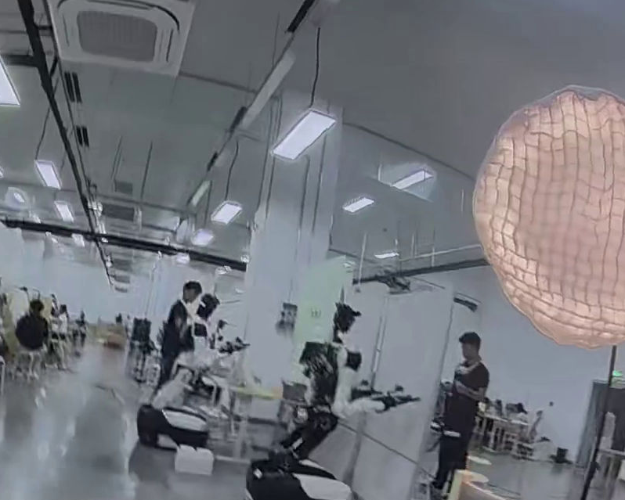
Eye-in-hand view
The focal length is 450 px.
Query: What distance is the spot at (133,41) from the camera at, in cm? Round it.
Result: Roughly 309 centimeters.
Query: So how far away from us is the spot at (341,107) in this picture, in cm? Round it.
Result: Somewhere near 728 centimeters.
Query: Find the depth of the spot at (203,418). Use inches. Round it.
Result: Approximately 155 inches.
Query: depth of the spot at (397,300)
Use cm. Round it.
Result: About 385 centimeters.
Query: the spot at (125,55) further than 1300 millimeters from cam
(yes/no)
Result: Yes.
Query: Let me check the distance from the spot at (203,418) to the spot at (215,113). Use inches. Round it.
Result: Best guess: 210 inches.
